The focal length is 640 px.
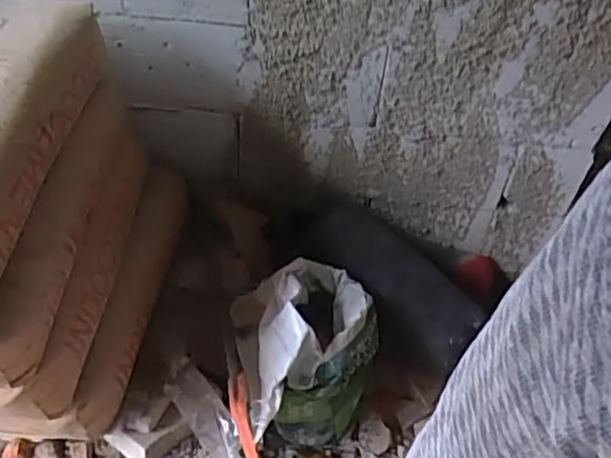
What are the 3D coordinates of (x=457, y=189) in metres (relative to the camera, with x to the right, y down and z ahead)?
(0.340, -0.088, 1.449)

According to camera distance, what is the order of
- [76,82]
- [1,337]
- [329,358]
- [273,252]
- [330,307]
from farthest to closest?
[273,252] > [330,307] > [329,358] > [76,82] > [1,337]

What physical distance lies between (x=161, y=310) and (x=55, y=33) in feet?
1.892

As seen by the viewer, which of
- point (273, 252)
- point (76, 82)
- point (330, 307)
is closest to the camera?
point (76, 82)

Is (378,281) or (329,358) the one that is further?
(378,281)

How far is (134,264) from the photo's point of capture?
4.051ft

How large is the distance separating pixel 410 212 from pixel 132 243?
2.108 feet

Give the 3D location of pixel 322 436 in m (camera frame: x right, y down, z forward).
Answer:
(0.032, 0.406, 1.261)

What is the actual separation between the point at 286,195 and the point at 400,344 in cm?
42.1

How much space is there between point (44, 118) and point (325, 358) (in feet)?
2.011

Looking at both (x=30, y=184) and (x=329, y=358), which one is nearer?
(x=30, y=184)

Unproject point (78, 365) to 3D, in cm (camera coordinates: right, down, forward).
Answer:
(-36.1, 21.8, 101.7)

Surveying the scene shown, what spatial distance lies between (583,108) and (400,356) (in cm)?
61.5

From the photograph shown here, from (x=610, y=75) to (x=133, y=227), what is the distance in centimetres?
94.8

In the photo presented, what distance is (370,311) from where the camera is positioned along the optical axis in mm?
1263

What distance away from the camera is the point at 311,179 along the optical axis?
57.34 inches

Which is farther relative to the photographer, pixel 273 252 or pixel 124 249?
pixel 273 252

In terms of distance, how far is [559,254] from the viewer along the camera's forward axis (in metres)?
0.237

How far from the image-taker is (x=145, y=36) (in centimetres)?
124.5

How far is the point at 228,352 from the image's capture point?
1336mm

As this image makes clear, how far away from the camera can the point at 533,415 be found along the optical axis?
24.9 cm

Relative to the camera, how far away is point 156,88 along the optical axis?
1.311m

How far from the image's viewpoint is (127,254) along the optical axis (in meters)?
1.215
